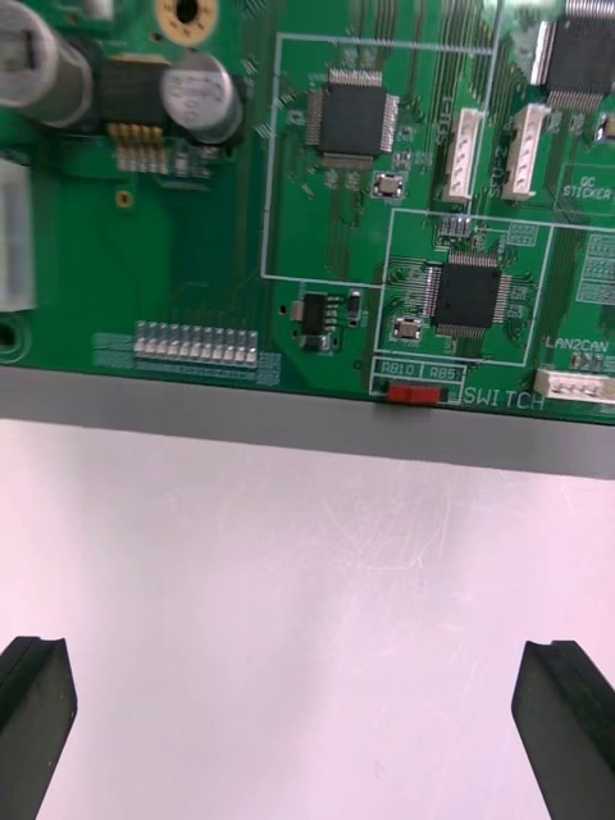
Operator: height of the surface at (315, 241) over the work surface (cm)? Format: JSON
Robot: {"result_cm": 14.7}
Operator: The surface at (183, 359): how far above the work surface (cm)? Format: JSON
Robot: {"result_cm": 14.6}
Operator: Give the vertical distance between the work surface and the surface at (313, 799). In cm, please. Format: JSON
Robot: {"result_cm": 0.0}
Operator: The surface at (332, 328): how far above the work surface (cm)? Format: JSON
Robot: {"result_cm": 14.6}
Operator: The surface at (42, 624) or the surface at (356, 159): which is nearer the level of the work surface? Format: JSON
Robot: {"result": "surface at (42, 624)"}
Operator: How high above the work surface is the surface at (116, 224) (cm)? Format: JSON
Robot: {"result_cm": 14.7}
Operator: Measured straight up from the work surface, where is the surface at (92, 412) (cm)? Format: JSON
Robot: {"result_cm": 14.5}
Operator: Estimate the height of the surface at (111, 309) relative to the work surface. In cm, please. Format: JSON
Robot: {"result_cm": 14.7}
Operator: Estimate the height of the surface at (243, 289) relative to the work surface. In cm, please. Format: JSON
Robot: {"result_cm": 14.7}
